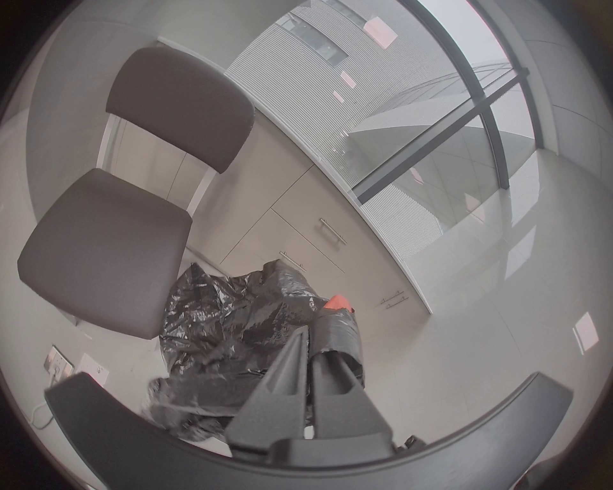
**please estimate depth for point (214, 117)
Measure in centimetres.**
Looks like 28.6 centimetres.

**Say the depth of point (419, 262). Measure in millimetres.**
1280 millimetres, roughly.

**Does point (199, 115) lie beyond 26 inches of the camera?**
No

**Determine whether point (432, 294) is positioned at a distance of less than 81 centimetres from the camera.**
No

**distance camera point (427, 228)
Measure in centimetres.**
I'd estimate 112.0 centimetres.

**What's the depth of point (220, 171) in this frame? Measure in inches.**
Somewhere near 15.3 inches.

